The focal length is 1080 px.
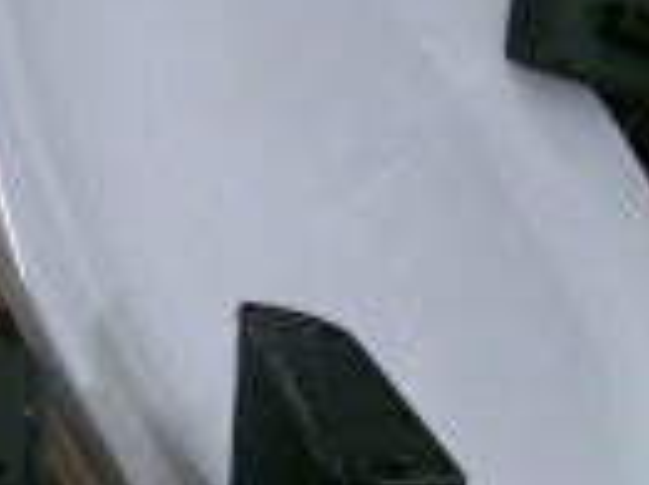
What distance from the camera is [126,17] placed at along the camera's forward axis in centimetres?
17.2

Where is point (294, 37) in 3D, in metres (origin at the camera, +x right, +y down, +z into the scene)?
(-0.007, -0.038, 0.210)

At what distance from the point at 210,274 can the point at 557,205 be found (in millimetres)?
109

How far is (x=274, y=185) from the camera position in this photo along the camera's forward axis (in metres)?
0.189

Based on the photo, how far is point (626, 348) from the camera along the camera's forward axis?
23.9 cm

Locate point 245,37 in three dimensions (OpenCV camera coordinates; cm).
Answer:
(-1.5, -3.7, 19.8)

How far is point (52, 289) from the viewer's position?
0.094 metres

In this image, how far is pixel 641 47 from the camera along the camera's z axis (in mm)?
269

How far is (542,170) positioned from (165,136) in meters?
0.107

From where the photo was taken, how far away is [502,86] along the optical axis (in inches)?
9.97

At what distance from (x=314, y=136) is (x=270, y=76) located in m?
0.014

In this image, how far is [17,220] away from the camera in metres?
0.095

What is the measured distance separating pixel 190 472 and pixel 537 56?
17.7cm

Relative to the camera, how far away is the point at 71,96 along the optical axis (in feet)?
0.487

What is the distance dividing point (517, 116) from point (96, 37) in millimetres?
116

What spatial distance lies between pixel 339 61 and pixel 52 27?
0.259ft

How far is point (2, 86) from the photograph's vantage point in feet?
0.337

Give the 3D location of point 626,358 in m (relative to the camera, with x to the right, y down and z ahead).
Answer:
(0.058, 0.024, 0.237)
